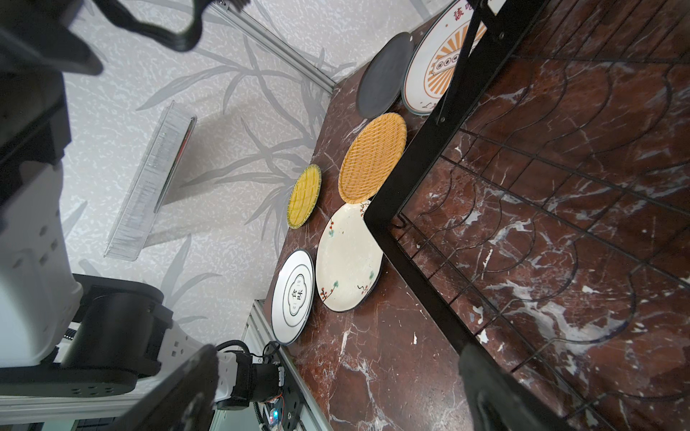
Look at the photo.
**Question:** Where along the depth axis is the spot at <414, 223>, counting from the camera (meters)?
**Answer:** 0.341

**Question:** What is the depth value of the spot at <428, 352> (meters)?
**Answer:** 0.287

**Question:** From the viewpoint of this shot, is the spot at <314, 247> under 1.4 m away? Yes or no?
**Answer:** yes

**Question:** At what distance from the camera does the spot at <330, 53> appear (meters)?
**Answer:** 0.717

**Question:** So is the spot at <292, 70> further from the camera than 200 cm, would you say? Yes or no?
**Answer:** no

